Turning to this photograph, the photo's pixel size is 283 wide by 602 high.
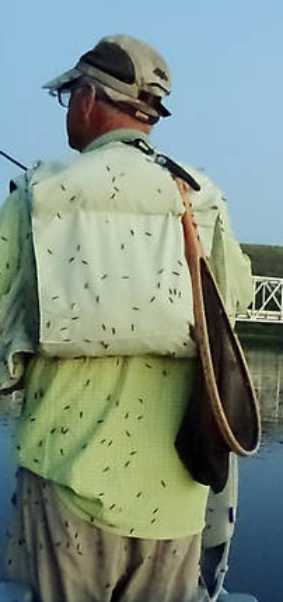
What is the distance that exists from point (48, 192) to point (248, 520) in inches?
421

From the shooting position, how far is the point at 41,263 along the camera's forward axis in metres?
2.02

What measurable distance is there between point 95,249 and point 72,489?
52 centimetres

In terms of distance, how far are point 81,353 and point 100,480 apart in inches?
11.0

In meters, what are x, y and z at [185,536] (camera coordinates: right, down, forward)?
(0.10, 0.54, 2.17)

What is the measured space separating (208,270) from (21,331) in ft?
1.44

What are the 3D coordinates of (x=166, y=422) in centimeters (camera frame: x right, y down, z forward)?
(5, 27, 212)

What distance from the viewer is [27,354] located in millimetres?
2148

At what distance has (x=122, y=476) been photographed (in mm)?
2063

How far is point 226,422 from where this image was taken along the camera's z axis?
6.52 ft

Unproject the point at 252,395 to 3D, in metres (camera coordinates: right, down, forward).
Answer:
(0.24, 0.20, 2.06)

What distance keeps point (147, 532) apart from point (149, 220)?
2.26ft

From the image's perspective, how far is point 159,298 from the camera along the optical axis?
6.66ft

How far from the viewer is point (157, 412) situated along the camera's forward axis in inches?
83.2

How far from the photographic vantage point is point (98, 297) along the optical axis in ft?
6.57

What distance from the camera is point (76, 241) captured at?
2.01 m

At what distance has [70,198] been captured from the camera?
2011 millimetres

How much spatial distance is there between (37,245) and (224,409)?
0.53 metres
